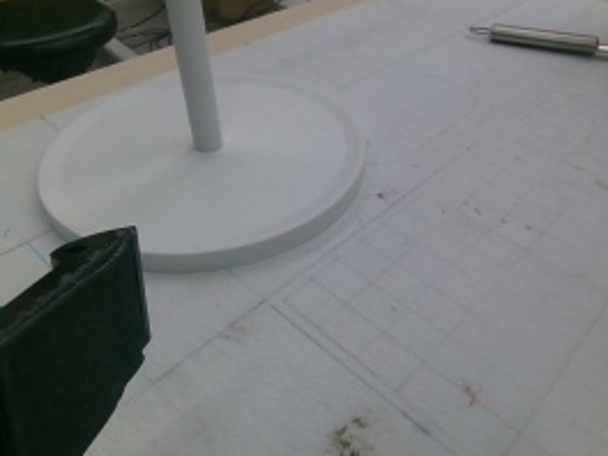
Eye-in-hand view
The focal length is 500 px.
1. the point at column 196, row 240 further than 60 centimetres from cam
nope
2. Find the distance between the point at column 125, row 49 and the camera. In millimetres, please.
1856 millimetres
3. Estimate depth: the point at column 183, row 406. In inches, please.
8 inches
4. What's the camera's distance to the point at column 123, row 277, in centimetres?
8 centimetres
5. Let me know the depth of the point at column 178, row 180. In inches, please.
12 inches
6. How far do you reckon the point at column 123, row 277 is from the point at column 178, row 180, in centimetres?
23 centimetres
